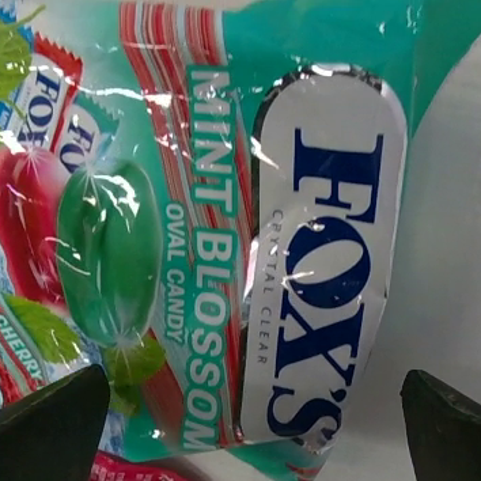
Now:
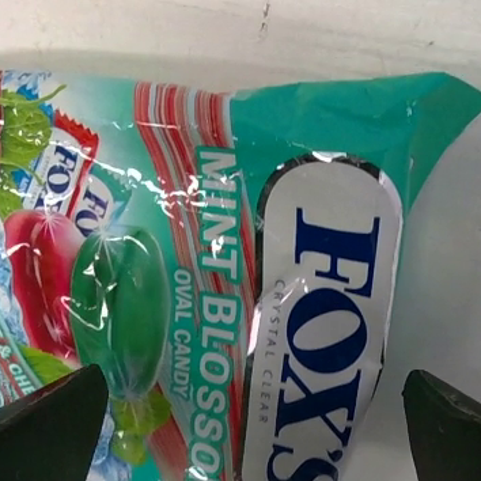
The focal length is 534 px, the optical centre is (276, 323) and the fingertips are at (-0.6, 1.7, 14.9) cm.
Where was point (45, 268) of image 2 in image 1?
[29, 209]
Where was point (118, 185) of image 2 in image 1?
[105, 114]
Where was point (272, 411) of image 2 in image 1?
[271, 350]
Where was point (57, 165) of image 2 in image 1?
[39, 95]
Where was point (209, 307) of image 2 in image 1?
[204, 244]
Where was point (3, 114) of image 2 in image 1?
out of view
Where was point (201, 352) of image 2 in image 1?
[196, 293]
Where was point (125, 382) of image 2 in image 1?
[117, 329]
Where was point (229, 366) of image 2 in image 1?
[225, 305]
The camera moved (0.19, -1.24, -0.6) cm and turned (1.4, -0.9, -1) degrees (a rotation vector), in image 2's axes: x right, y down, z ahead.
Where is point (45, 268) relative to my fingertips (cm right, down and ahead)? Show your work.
In image 1: (29, 209)
Lens distortion: small
Without the rotation = (29, 209) rotated by (-1.4, 0.9, 1) degrees = (42, 219)
Shift in y = 219 − 268 = -49 px
Pixels from centre = 219 − 323 = -104 px
Depth = (focal length × move down − pixels from centre × move ahead) / shift = (534 × (-1.24) − (-104) × (-0.6)) / (-49) = (-662.16 − 62.4) / (-49) = -724.56 / (-49) = 14.8 cm
Right of the camera = (x − centre x) × depth / focal length = (45 − 276) × 14.8 / 534 = -6.4 cm
Down from the camera = (y − centre y) × depth / focal length = (268 − 323) × 14.8 / 534 = -1.5 cm
Offset = (right, down, depth) − fingertips = (-6.4, -1.5, 14.8) − (-0.6, 1.7, 14.9) = (-5.8, -3.2, -0.1) cm
Is that point where the fingertips would close? no
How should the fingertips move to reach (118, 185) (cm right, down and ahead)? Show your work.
In image 1: (105, 114)
Lens distortion: small
Without the rotation = (105, 114) rotated by (-1.4, 0.9, 1) degrees = (119, 127)
Shift in y = 127 − 185 = -58 px
Pixels from centre = 127 − 323 = -196 px
Depth = (focal length × move down − pixels from centre × move ahead) / shift = (534 × (-1.24) − (-196) × (-0.6)) / (-58) = (-662.16 − 117.6) / (-58) = -779.76 / (-58) = 13.4 cm
Right of the camera = (x − centre x) × depth / focal length = (118 − 276) × 13.4 / 534 = -4.0 cm
Down from the camera = (y − centre y) × depth / focal length = (185 − 323) × 13.4 / 534 = -3.5 cm
Offset = (right, down, depth) − fingertips = (-4.0, -3.5, 13.4) − (-0.6, 1.7, 14.9) = (-3.4, -5.2, -1.5) cm
Is that point where the fingertips would close? no
